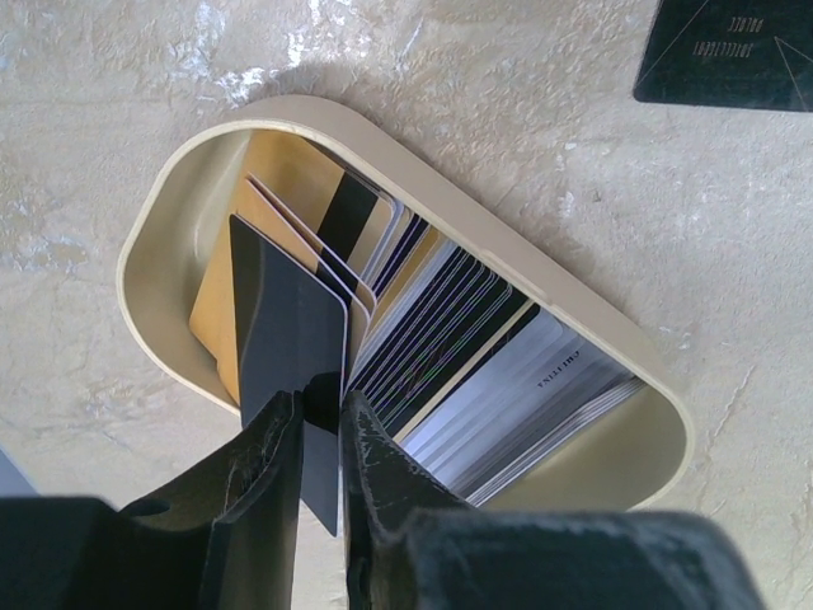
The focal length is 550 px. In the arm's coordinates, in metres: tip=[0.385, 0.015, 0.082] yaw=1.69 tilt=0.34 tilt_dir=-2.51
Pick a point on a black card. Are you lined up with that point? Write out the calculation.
Black card: pixel (288, 308)
Where the gripper would land: (325, 394)
Offset right in the picture: about -0.013 m
Offset up in the picture: about 0.018 m
Picture right, in the arm's axes = (cos(yaw), sin(yaw)) = (cos(1.69), sin(1.69)) = (-0.119, 0.993)
Picture up, in the arm's axes = (-sin(yaw), cos(yaw)) = (-0.993, -0.119)
Move = offset right * picture right + offset up * picture up = -0.013 * (-0.119, 0.993) + 0.018 * (-0.993, -0.119) = (-0.016, -0.015) m
Target = tip + move = (0.385, 0.015) + (-0.016, -0.015) = (0.369, 0.000) m
Distance to move = sqrt((-0.016)^2 + (-0.015)^2) = 0.022 m
Lined up (within 0.02 m)? 0.022 >= 0.02, so no
